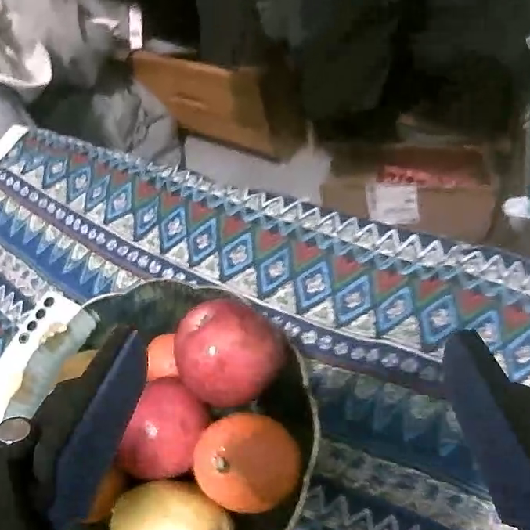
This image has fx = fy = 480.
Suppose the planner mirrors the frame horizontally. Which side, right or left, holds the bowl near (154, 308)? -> right
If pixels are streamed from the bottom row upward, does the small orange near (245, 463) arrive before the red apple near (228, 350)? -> yes
